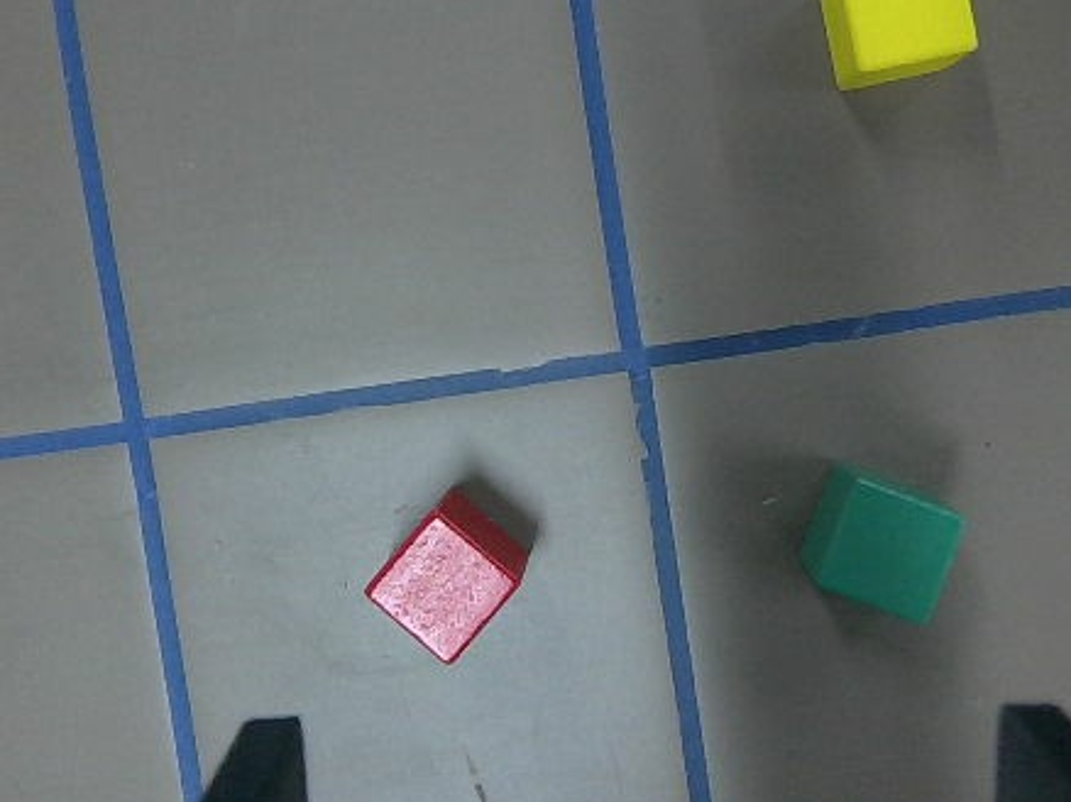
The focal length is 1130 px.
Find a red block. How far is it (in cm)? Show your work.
Pixel: (458, 568)
Endpoints: (407, 628), (494, 525)
Size in the image = sqrt((494 - 407)^2 + (628 - 525)^2) = 135 px
Actual size ≈ 5.8 cm
Distance = focal length * actual size / size in the image = 1130 * 5.8 / 135 = 48.5 cm
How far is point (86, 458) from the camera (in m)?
0.542
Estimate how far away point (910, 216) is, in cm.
51.6
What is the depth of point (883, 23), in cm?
46.4
